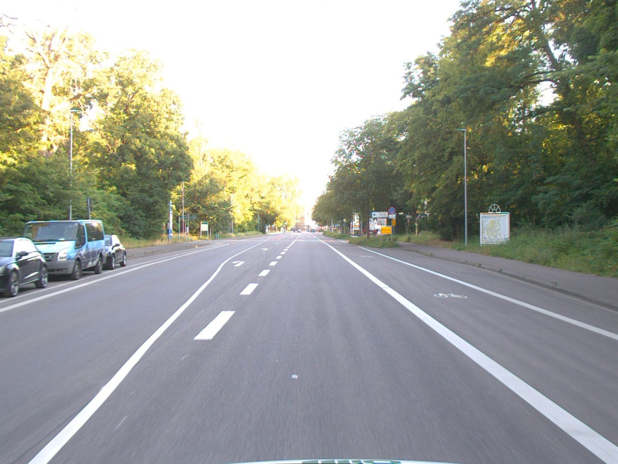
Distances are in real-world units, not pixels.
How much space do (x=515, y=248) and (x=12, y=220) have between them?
87.4 feet

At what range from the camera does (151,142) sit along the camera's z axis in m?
60.7

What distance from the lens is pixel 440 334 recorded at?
9168mm

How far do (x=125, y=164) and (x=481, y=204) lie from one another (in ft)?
110

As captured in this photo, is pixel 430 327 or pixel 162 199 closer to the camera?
pixel 430 327

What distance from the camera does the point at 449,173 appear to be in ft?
163

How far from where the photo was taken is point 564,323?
10633mm

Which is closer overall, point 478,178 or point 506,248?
point 506,248

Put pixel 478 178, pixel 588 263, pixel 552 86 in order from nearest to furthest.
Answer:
pixel 588 263 → pixel 552 86 → pixel 478 178

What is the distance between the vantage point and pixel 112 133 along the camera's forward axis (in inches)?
2523

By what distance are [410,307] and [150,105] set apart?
53.8 meters

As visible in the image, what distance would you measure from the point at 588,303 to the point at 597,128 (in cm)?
2820

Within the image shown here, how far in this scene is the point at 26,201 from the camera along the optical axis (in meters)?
33.7

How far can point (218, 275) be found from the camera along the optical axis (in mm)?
20379

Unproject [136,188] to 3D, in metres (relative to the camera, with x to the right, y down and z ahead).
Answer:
(-16.82, -4.05, 61.24)

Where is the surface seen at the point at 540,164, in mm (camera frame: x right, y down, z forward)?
(16133, -4483, 43122)

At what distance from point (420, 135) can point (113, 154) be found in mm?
31624

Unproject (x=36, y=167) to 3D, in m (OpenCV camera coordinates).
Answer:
(-14.31, -3.24, 32.94)

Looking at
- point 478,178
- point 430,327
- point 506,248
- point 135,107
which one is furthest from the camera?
point 135,107

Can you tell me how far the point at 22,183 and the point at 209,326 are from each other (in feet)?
91.8

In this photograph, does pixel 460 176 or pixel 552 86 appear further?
pixel 460 176

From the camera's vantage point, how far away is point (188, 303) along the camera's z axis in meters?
12.8

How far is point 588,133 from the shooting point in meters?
38.4
